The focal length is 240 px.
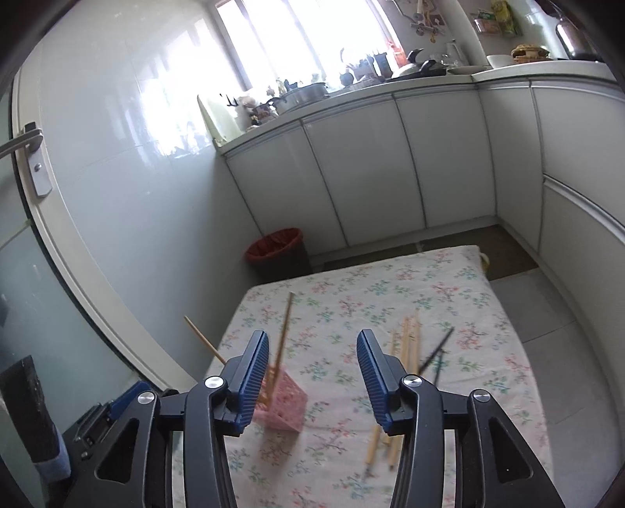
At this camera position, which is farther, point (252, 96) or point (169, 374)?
point (252, 96)

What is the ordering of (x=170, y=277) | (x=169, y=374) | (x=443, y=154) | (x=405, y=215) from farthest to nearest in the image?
(x=405, y=215) → (x=443, y=154) → (x=170, y=277) → (x=169, y=374)

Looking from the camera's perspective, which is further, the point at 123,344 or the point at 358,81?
the point at 358,81

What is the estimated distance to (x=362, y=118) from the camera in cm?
80.5

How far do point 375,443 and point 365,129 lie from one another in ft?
3.295

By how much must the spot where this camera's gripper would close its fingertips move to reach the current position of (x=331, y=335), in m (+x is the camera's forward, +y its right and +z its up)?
(0.320, 0.032, -0.079)

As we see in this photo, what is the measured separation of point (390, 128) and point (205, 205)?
0.794 m

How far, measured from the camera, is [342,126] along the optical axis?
83.8 cm

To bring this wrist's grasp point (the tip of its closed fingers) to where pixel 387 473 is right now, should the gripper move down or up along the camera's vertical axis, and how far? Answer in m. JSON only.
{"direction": "down", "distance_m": 0.213}

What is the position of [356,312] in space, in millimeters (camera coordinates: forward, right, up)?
(474, 84, -75)

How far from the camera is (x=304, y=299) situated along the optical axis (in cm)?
56.3

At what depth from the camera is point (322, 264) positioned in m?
1.257

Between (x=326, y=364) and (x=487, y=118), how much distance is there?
1.125 meters

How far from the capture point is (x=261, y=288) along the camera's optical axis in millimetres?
673

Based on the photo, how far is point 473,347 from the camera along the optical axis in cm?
30.7

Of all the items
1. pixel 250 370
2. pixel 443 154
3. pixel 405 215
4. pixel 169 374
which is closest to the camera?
pixel 250 370

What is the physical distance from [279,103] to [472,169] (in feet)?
2.924

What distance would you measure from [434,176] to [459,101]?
37.9 cm

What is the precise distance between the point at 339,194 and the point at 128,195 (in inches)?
32.65

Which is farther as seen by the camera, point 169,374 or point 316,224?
point 316,224

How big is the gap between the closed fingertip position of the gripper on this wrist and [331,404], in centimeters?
26.4

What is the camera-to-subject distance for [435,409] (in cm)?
6.5

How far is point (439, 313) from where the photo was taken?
15.28 inches

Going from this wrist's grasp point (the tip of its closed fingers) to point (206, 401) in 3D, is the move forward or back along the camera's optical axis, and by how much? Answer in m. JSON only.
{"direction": "back", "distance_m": 0.060}

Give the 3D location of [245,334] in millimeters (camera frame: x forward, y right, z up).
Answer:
(540, -162, -140)

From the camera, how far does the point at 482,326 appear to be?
12.84 inches

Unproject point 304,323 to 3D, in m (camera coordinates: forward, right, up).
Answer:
(0.502, -0.019, -0.102)
